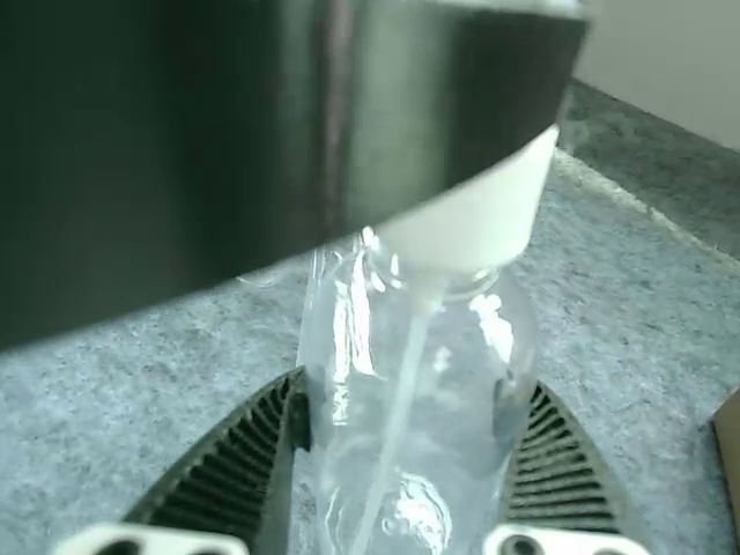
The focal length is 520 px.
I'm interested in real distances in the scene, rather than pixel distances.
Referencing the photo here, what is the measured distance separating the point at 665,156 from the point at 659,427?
0.218 meters

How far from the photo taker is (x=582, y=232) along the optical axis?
292mm

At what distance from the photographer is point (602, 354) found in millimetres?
236

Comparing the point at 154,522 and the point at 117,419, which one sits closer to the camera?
the point at 154,522

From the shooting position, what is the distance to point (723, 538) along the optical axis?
18.7 centimetres

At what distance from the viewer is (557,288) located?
0.852ft

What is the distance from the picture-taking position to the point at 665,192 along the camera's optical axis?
1.081 feet

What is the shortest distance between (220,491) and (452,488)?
0.055 meters

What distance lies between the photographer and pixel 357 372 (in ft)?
0.375

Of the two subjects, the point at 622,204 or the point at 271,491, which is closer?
the point at 271,491

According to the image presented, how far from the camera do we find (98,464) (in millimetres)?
172

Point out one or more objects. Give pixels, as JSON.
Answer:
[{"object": "clear bottle", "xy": [411, 348]}]

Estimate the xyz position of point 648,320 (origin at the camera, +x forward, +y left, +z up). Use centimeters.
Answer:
(25.4, -12.8, -2.1)

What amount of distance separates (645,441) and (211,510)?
186mm

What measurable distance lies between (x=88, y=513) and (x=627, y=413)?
7.90 inches

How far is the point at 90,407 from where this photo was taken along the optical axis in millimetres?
185

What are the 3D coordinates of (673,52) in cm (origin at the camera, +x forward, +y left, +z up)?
(37.3, -20.7, 16.1)
